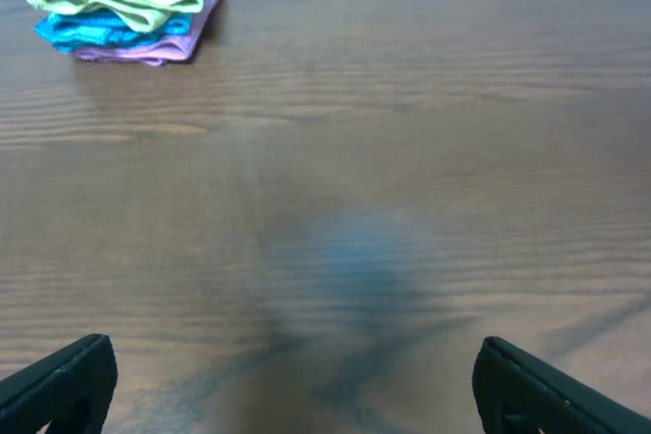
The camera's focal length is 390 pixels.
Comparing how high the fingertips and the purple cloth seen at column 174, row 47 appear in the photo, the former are lower.
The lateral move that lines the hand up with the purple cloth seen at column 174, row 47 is 4.3 inches left.
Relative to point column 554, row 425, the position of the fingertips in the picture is higher.
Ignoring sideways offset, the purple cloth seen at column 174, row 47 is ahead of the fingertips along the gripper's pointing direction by 12.8 inches.
